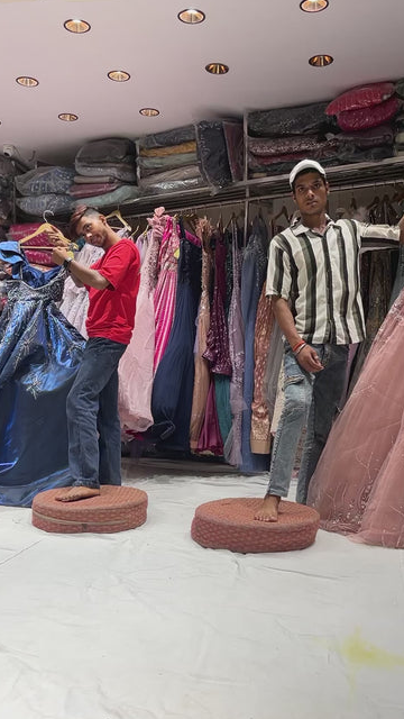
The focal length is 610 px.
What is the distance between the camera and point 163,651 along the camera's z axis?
4.16 ft

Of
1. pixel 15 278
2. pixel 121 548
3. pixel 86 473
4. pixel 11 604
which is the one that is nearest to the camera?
pixel 11 604

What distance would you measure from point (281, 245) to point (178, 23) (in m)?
1.18

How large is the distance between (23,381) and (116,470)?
1.98 ft

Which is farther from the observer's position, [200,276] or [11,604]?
[200,276]

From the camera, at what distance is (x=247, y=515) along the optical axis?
2.05m

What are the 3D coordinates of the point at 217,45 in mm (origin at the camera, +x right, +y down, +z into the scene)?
(70, -1460, 2857)

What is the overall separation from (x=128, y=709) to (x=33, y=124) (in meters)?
3.60

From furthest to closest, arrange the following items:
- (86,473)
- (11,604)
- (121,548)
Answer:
(86,473), (121,548), (11,604)

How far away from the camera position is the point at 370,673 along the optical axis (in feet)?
3.85

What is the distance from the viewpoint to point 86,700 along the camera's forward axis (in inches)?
42.2

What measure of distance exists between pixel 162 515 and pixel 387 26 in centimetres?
233

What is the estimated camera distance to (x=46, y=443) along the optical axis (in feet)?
8.93

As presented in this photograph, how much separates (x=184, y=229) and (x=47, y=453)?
156 cm

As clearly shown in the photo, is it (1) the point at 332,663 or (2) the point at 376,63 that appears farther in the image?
(2) the point at 376,63

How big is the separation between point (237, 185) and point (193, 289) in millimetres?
652

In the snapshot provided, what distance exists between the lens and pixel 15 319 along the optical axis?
2875mm

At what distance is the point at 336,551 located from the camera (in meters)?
1.97

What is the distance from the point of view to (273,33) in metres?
2.76

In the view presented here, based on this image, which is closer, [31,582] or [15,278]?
[31,582]

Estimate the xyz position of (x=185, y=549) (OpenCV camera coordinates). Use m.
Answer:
(-0.05, 0.63, 1.99)

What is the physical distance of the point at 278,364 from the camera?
326 cm

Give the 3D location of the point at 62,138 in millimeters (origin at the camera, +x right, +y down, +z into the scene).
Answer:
(-929, -1464, 4046)
